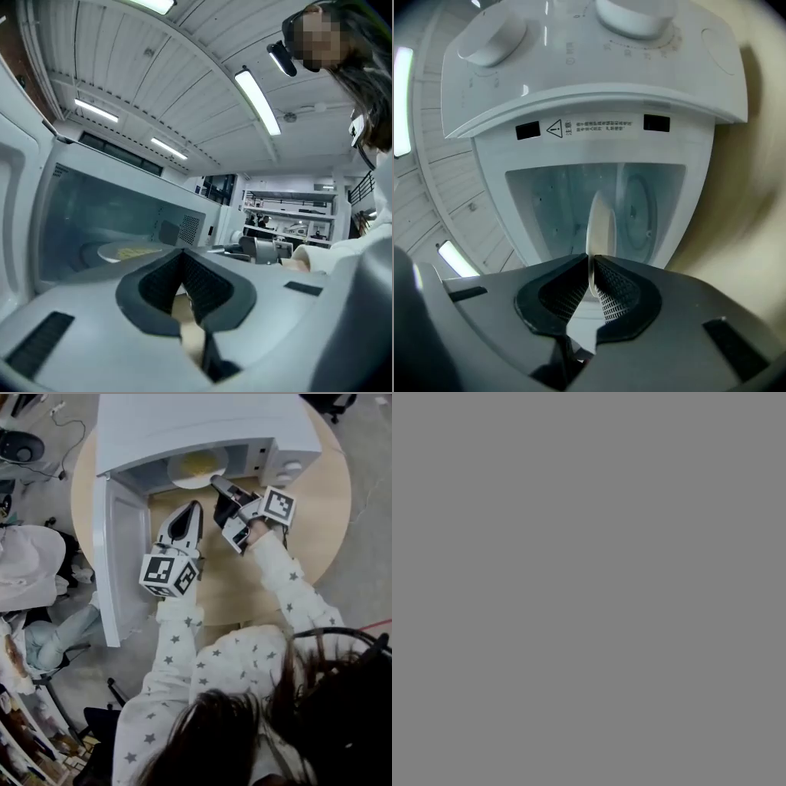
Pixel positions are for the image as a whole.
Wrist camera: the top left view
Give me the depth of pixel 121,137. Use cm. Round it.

about 321 cm

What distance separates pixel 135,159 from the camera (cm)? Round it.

about 379 cm

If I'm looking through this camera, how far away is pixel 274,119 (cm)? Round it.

about 143 cm

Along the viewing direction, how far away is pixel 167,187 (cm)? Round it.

about 20 cm

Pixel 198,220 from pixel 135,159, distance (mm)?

about 4402 mm

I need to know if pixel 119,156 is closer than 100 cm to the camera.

no

